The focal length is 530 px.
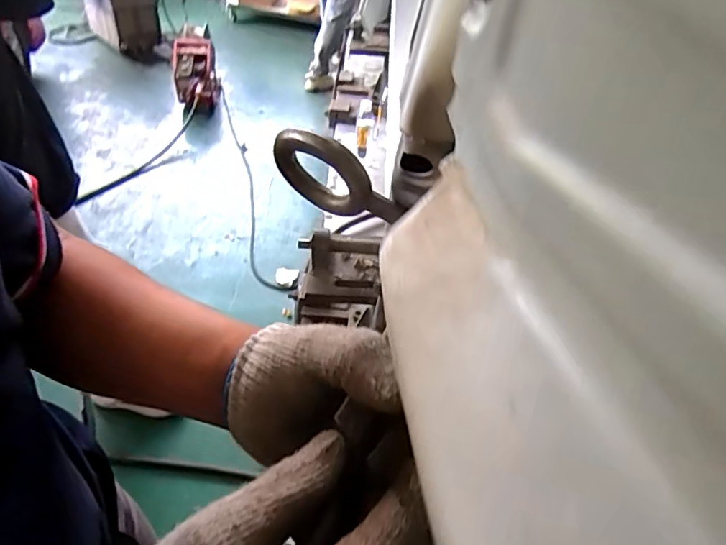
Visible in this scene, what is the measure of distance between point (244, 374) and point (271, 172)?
2.274m

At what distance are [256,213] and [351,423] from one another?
2.184 metres

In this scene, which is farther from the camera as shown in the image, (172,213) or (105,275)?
(172,213)

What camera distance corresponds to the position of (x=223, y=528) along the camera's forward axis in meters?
0.219

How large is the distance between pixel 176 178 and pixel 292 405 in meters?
2.459

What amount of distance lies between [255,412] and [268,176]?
227.2 cm

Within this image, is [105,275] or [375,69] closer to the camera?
[105,275]

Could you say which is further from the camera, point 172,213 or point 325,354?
point 172,213

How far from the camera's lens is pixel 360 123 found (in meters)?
1.630

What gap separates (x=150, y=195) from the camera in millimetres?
2427

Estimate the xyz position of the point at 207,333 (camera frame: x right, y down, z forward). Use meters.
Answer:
(-0.099, 0.039, 0.339)

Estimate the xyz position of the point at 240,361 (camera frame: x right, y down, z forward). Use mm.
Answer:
(-72, 52, 310)

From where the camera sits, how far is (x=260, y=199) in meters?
2.423

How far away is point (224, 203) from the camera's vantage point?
2.406 metres

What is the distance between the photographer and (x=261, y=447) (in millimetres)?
308

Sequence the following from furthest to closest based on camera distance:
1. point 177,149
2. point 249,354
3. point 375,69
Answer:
point 177,149
point 375,69
point 249,354

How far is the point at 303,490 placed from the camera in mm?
236

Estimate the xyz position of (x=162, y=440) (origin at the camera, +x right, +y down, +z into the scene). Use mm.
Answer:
(-566, 475, 1501)

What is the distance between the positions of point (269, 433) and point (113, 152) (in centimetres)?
265.4

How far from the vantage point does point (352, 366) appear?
0.249 meters

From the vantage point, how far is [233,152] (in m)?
2.727

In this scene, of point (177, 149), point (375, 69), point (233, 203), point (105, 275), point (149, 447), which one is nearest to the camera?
point (105, 275)

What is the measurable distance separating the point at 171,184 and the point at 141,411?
1245mm
